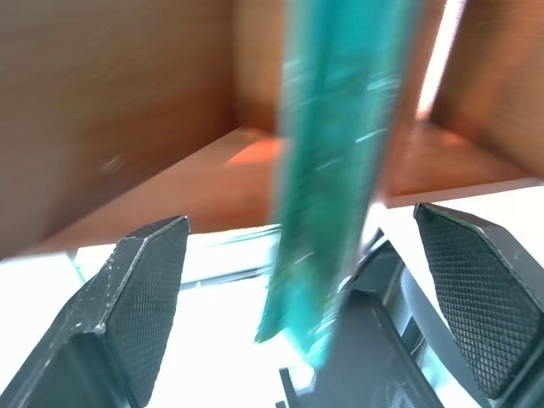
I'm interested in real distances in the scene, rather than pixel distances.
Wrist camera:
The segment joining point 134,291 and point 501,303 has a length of 7 cm.
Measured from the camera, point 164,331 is 8 cm away.
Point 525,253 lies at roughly 7 cm from the camera.
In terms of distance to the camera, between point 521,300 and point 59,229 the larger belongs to point 59,229.
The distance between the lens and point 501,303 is 7 cm.
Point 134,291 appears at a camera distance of 7 cm.
